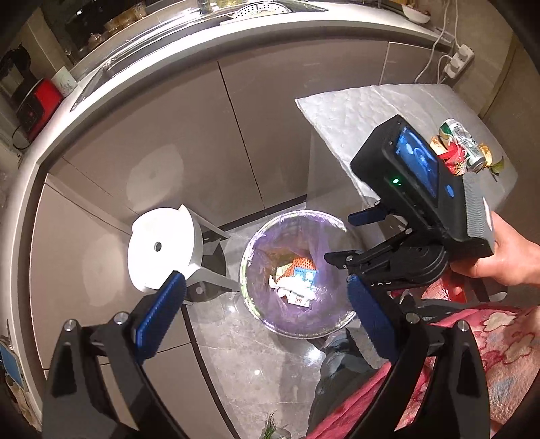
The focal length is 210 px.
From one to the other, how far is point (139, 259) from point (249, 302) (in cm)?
43.5

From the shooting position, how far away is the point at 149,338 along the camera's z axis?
0.065m

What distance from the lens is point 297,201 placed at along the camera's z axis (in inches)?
39.93

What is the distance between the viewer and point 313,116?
0.347 metres

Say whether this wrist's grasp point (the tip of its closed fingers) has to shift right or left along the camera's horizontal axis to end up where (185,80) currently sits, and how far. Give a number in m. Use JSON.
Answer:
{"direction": "left", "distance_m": 0.163}

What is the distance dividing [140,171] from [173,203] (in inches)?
8.25

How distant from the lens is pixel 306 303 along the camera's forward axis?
52.3cm

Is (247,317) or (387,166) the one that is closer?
(387,166)

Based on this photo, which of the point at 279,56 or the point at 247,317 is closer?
the point at 279,56

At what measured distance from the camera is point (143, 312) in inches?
2.83

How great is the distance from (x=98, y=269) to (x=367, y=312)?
66.2cm

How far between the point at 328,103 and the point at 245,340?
3.146ft

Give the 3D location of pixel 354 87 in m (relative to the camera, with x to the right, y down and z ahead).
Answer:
(0.250, -0.376, 0.462)

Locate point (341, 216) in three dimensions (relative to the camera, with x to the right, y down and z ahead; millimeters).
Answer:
(186, -8, 490)

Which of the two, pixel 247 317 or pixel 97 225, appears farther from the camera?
pixel 247 317

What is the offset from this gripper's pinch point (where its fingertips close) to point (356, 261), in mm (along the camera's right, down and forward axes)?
(82, 2, 43)

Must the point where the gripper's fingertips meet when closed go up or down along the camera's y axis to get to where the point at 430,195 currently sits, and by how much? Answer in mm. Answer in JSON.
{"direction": "up", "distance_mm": 50}

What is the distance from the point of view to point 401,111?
33.1 centimetres

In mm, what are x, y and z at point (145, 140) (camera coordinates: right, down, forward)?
(-293, -193, 418)

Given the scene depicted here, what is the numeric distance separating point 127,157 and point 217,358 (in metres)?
0.927

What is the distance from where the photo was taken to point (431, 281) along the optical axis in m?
0.108

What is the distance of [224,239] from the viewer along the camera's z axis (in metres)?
1.055

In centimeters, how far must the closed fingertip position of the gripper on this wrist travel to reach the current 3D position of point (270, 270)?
44.3

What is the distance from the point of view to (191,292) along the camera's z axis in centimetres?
96.8

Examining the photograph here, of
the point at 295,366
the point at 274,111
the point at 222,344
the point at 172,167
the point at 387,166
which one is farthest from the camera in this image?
the point at 222,344

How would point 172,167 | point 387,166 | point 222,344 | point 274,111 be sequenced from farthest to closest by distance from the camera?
point 222,344
point 172,167
point 274,111
point 387,166

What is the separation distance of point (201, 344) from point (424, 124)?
3.870 feet
